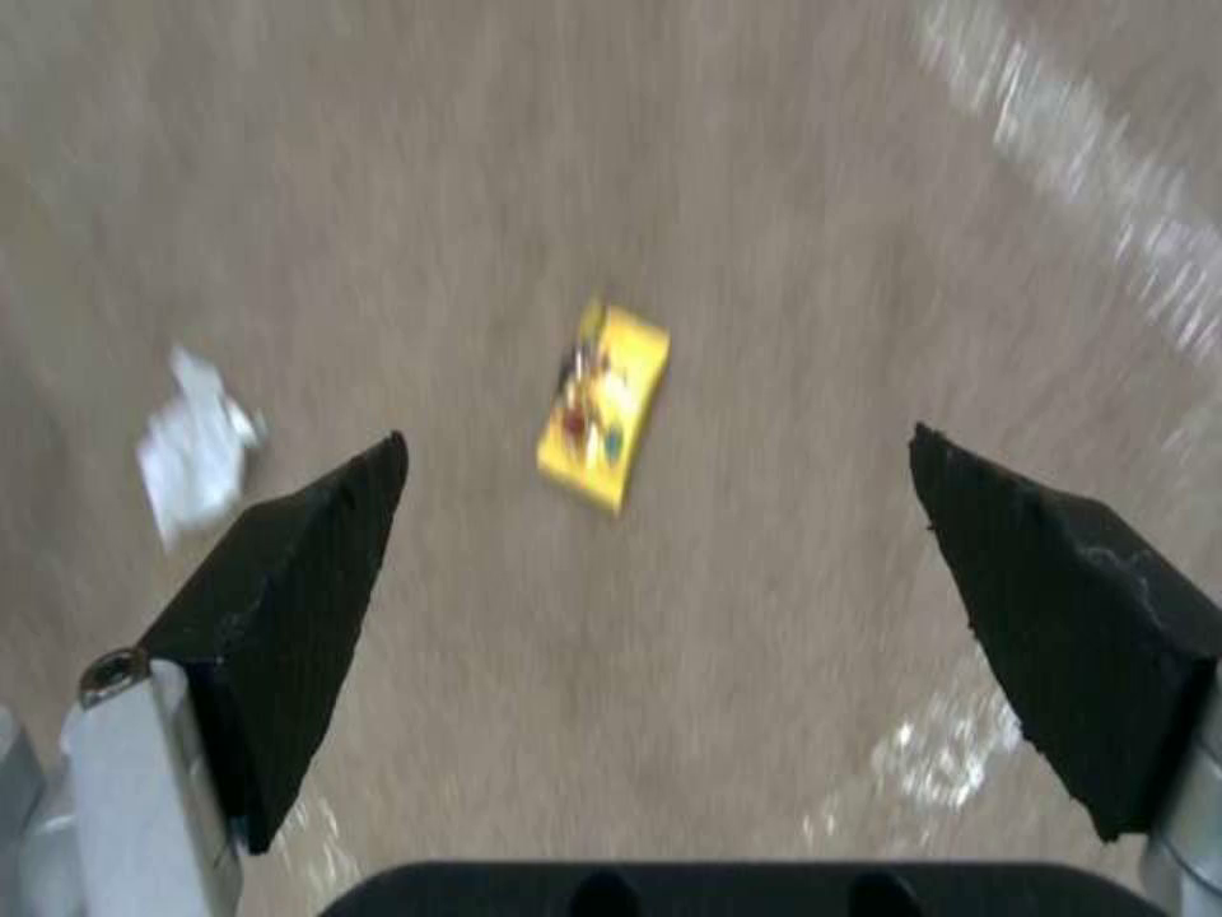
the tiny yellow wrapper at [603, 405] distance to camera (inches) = 15
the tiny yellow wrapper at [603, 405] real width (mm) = 57
